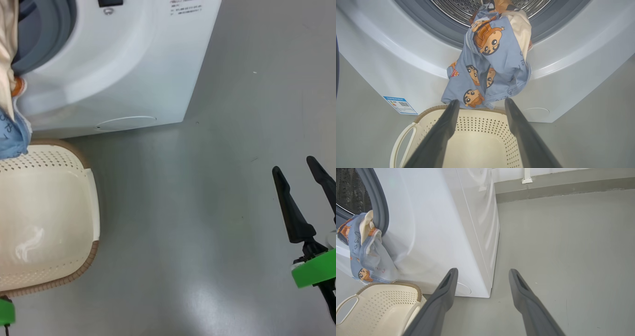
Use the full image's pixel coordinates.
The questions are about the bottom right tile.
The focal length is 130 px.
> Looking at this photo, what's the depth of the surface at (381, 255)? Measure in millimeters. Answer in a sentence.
The camera sees the surface at (381, 255) at a depth of 300 mm.
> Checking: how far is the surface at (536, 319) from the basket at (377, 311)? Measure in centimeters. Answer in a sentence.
As the crow flies, the surface at (536, 319) to the basket at (377, 311) is 61.9 cm.
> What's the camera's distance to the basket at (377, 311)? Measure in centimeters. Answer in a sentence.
The camera is separated from the basket at (377, 311) by 46.1 cm.
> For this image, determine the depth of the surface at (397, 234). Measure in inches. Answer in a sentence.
The depth of the surface at (397, 234) is 11.2 in.
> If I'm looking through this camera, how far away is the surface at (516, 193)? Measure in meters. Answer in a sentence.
The camera is separated from the surface at (516, 193) by 0.811 m.
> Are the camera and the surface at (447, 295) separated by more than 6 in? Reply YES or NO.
NO
